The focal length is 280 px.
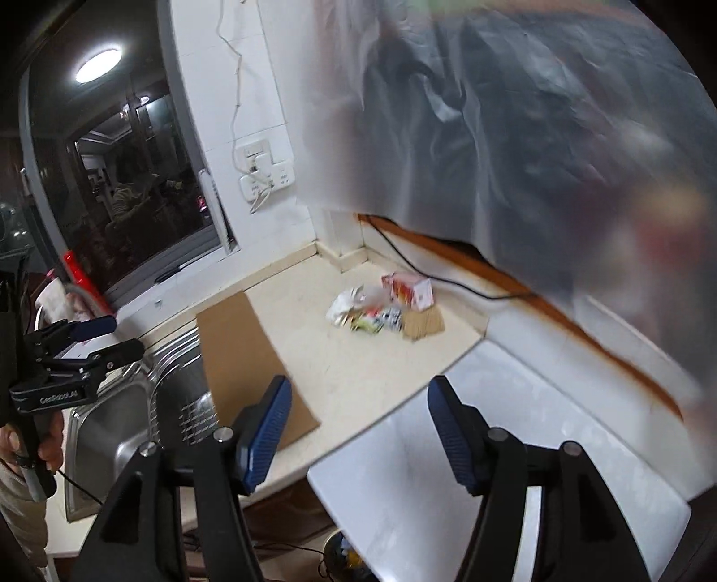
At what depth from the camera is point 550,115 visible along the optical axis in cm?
16.5

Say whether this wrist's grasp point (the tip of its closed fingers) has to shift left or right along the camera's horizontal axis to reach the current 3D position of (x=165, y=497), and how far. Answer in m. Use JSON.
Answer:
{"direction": "left", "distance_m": 0.056}

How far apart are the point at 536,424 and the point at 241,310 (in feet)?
2.261

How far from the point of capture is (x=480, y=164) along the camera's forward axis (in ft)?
0.887

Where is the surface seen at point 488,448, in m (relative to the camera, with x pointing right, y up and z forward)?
(0.040, -0.043, 0.070)

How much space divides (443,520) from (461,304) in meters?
0.380

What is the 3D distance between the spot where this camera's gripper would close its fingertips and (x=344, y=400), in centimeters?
32.8

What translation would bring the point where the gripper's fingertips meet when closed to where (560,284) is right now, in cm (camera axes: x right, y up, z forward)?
(23.3, 6.5, 12.6)

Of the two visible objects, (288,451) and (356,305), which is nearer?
(288,451)

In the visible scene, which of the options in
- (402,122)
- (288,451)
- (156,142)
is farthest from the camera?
(156,142)

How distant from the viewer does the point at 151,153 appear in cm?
52.6

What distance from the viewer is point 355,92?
1.072ft

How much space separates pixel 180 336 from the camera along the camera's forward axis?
0.650 m

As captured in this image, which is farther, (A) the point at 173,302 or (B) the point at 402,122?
(A) the point at 173,302

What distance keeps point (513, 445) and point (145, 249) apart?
93.6 cm

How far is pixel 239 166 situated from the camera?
1.891 ft

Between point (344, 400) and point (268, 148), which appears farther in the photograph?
point (268, 148)

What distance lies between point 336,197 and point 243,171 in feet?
0.972

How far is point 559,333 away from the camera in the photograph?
1.061 feet

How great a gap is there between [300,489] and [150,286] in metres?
0.724

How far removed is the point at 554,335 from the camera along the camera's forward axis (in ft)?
1.097

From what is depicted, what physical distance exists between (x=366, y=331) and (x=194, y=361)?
0.451m

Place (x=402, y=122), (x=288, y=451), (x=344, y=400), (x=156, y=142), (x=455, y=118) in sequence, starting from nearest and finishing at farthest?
(x=455, y=118)
(x=402, y=122)
(x=288, y=451)
(x=344, y=400)
(x=156, y=142)

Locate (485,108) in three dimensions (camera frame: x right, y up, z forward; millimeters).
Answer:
(139, 220, 217)

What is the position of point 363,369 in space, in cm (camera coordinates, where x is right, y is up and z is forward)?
(0.9, -10.7, 47.8)

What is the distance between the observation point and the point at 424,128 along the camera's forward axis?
0.295 meters

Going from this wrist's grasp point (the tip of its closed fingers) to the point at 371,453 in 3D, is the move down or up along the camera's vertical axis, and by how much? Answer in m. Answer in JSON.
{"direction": "down", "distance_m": 0.174}
